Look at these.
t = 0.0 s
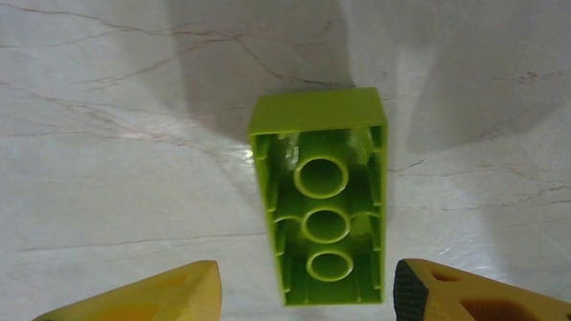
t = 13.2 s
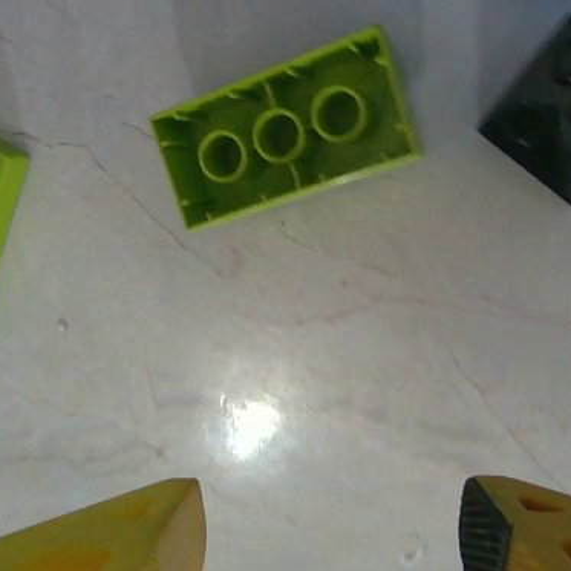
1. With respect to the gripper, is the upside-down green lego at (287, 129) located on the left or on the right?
The upside-down green lego at (287, 129)? left.
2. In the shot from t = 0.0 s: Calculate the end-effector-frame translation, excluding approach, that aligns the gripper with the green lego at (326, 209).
5 mm right and 13 mm up to line up with the green lego at (326, 209).
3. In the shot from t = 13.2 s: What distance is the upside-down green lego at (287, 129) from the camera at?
155 mm or so.
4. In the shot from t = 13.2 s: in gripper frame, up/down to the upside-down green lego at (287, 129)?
Approximately 40 mm up.
